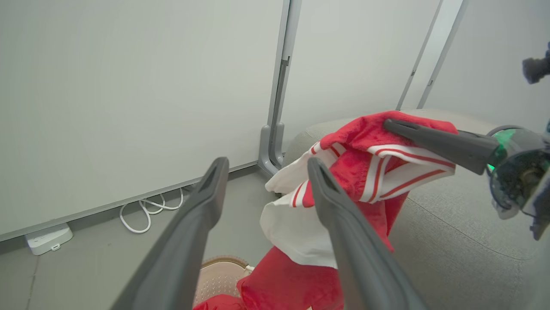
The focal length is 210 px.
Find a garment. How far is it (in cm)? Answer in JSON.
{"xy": [379, 166], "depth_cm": 18.5}
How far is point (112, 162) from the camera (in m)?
0.557
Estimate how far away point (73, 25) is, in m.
0.394
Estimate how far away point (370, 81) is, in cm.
114.6
